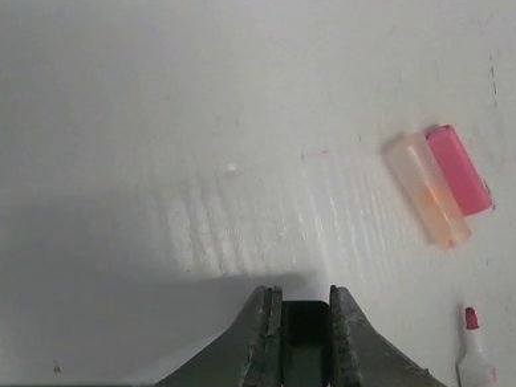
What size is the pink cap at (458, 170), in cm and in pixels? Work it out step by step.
Physical span ≈ 3.1 cm
Endpoints: (438, 128), (479, 211)
Span in pixels = √((479 - 438)² + (211 - 128)²) = 93 px
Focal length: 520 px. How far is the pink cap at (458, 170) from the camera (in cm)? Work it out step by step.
Depth = focal length · physical span / span in pixels = 520 · 3.1 / 93 = 17.3 cm
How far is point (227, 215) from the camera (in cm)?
14.3
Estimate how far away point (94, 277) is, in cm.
13.0
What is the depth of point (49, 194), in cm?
12.4
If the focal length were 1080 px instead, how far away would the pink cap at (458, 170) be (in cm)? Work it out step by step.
Depth = focal length · physical span / span in pixels = 1080 · 3.1 / 93 = 36.0 cm
